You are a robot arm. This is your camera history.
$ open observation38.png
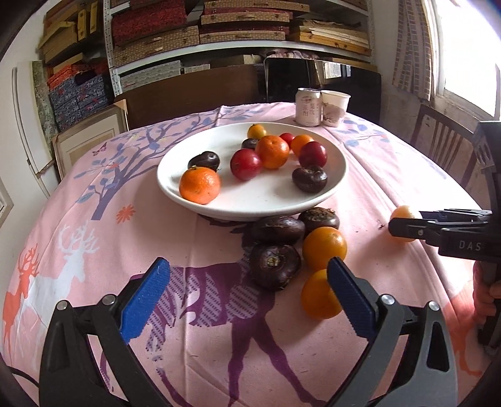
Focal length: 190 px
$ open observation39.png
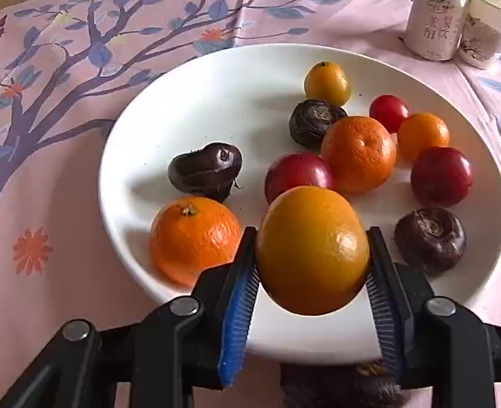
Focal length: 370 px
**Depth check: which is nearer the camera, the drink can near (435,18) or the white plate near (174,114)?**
The white plate.

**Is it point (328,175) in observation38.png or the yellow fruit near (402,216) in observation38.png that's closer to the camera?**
The yellow fruit near (402,216) in observation38.png.

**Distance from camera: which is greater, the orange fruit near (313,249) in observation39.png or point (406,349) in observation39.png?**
The orange fruit near (313,249) in observation39.png.

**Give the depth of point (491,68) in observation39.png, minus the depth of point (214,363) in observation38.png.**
9.4 inches.

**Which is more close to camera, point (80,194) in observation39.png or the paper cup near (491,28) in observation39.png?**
Point (80,194) in observation39.png.

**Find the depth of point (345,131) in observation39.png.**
Around 8.0 inches.

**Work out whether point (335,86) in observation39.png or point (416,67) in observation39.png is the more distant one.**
Point (416,67) in observation39.png.

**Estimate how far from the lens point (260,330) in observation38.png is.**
Around 4.7 inches.

